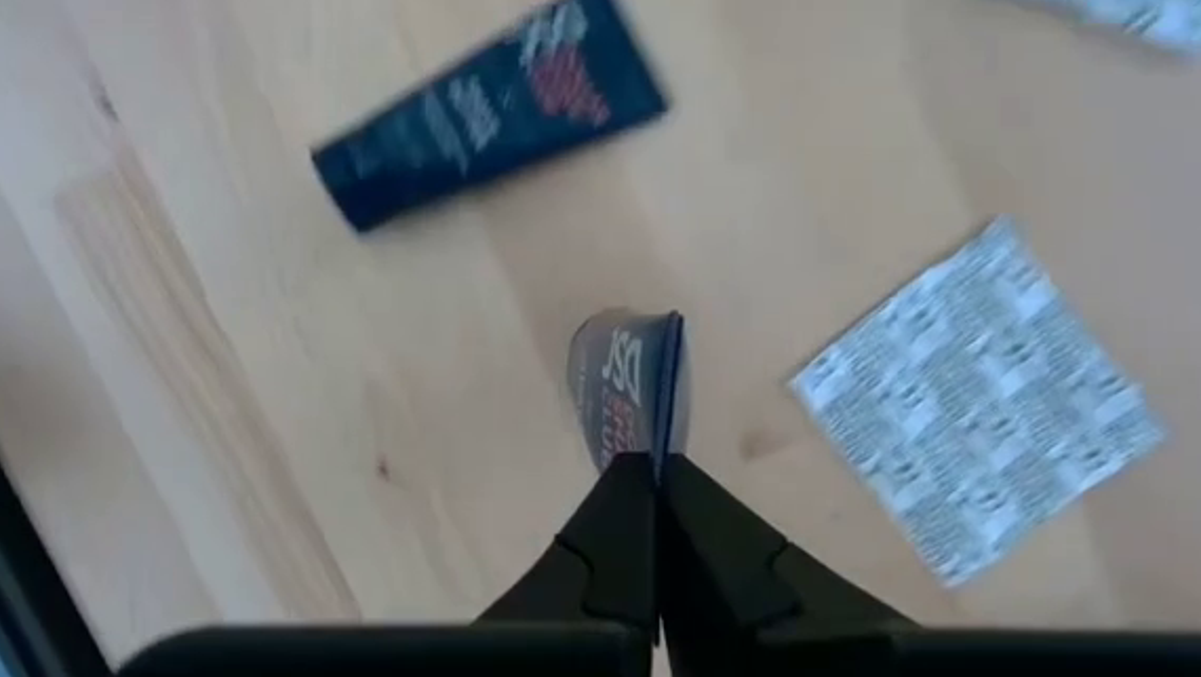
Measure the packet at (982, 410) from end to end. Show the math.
Actual size ~ 8.9 cm
Opposite edges: (892, 295), (1059, 509)
Size in the image = sqrt((1059 - 892)**2 + (509 - 295)**2) = 271 px
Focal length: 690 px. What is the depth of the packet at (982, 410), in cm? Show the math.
Depth = focal length * actual size / size in the image = 690 * 8.9 / 271 = 22.7 cm
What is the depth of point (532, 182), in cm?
21.6
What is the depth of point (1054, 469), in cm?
21.8
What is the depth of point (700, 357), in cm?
22.0
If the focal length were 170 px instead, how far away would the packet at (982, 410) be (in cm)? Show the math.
Depth = focal length * actual size / size in the image = 170 * 8.9 / 271 = 5.6 cm
